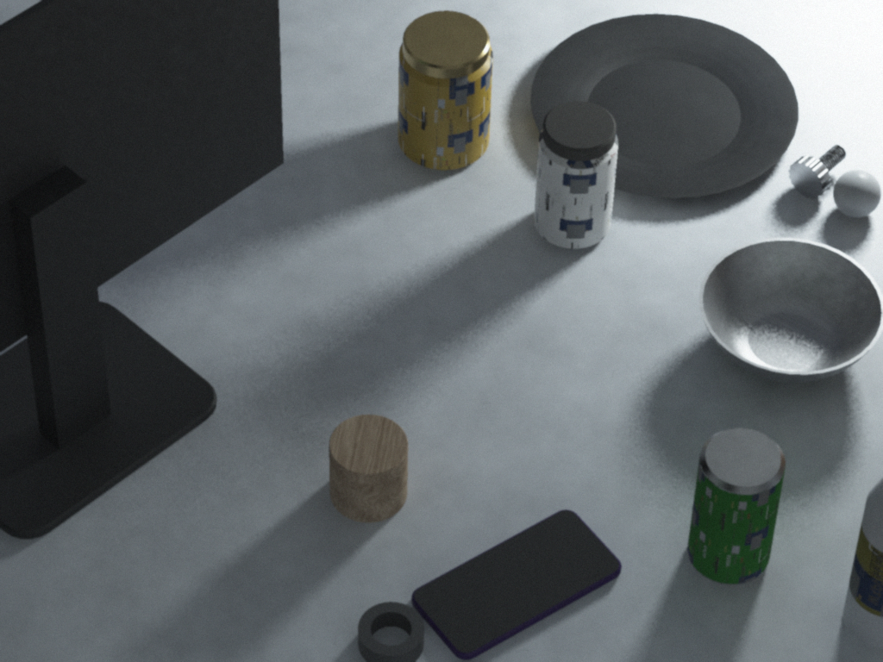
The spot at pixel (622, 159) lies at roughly 2.6 m from the camera.
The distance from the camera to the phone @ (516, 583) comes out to 2.2 m.
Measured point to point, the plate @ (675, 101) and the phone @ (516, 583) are 0.6 m apart.
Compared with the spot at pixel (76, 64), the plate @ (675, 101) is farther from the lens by 0.5 m.
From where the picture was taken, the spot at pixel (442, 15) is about 2.5 m away.
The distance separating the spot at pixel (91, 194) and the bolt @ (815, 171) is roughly 0.7 m.
